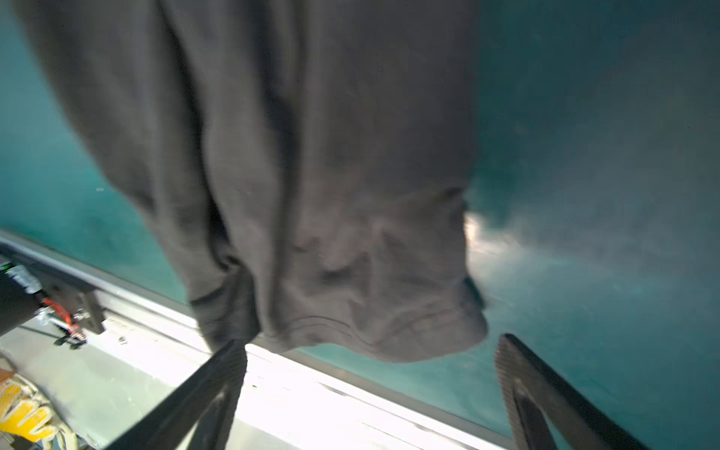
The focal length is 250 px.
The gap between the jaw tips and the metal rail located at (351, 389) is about 138 mm.
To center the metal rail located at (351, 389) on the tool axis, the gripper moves 6 mm left and 124 mm down.
